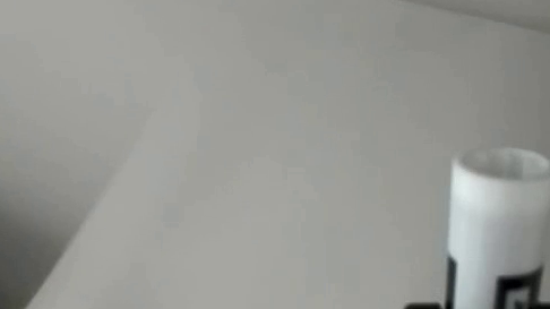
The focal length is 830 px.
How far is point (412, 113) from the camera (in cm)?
35.3
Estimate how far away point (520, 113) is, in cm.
35.0
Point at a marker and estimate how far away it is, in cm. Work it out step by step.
Location: (501, 178)
Edges: (447, 290), (532, 303)
Size in pixels = √((532 - 447)² + (303 - 290)²) = 86 px
True size ≈ 1.6 cm
Depth = focal length · true size / size in pixels = 830 · 1.6 / 86 = 15.4 cm
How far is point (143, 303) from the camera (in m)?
0.28
